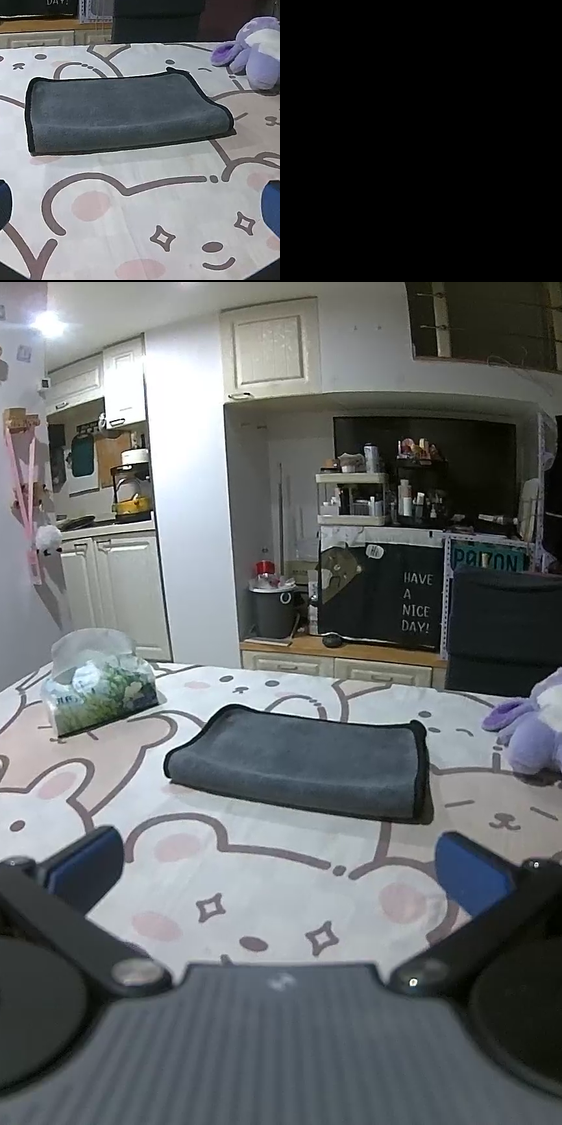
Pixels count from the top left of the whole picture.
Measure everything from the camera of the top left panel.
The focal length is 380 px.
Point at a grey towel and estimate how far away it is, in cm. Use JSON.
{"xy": [122, 113], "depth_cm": 58.7}
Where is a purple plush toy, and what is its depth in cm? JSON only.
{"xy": [272, 55], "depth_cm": 70.6}
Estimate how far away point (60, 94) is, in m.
0.624
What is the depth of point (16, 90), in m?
0.644
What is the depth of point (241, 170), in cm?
51.1
